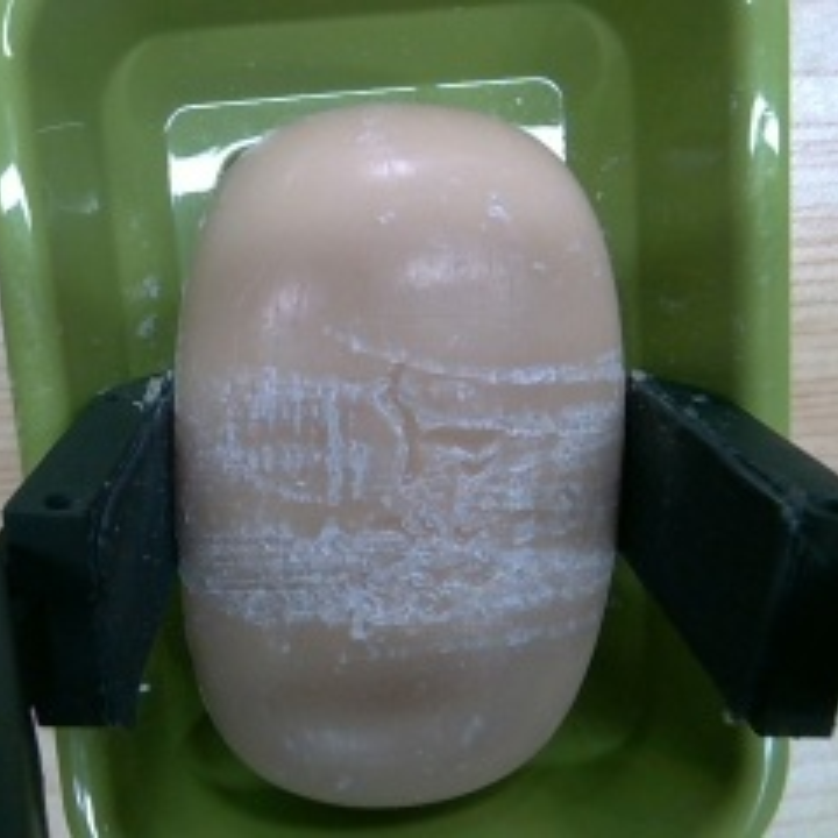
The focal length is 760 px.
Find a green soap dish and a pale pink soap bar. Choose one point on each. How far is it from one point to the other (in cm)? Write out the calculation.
Green soap dish: pixel (130, 89), depth ≈ 10.4 cm
Pale pink soap bar: pixel (399, 357), depth ≈ 7.4 cm
Gap in the image plane ≈ 5.2 cm
Depth gap = 10.4 − 7.4 = 3.0 cm
Straight-line distance = √(gap in the image plane² + depth gap²) = √(5.2² + 3.0²) = 6.0 cm
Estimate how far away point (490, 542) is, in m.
0.079
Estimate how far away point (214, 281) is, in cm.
7.8
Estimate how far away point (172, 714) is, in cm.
9.8
